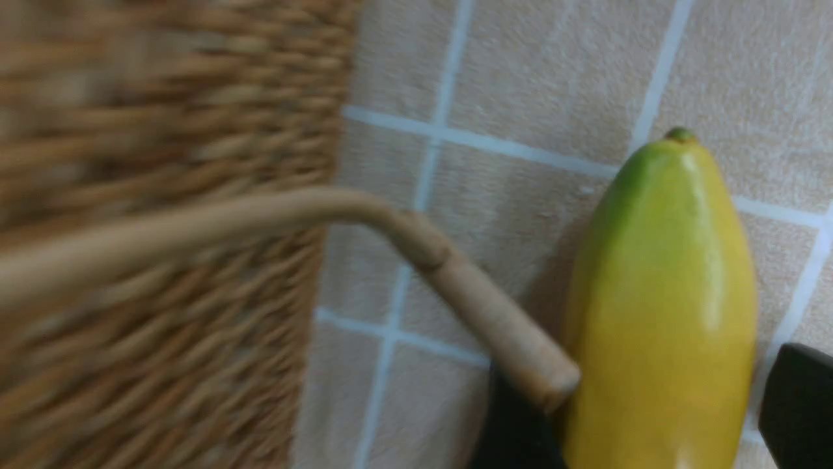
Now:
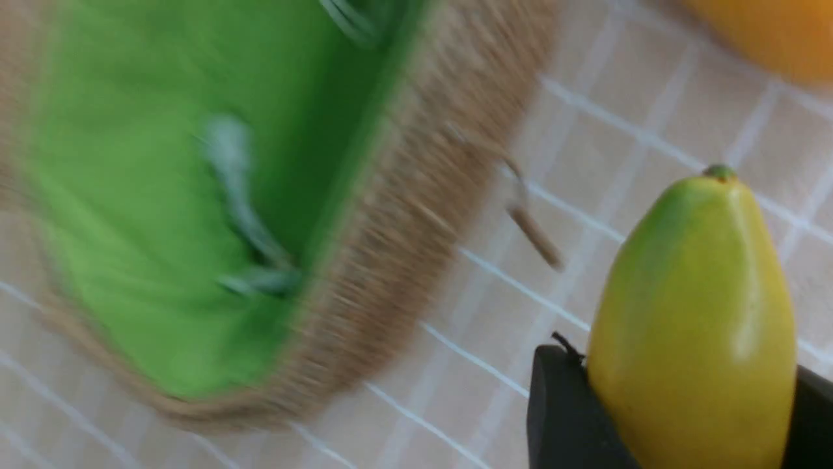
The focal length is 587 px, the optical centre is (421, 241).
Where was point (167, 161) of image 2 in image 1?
out of view
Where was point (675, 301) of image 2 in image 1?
moved
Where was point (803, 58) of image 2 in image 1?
out of view
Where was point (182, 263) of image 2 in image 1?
out of view
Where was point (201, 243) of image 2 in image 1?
out of view
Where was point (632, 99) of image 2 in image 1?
out of view
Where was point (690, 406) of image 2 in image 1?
moved
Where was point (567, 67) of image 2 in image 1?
out of view
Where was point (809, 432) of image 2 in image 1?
on the gripper
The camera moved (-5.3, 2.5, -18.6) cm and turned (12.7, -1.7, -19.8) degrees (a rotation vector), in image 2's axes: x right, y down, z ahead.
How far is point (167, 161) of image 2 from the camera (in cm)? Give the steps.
In image 1: out of view, so can't triangulate
Depth by eye: about 29.1 cm
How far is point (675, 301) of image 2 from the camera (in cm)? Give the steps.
In image 1: it moved, so can't triangulate
Depth by eye: about 8.9 cm
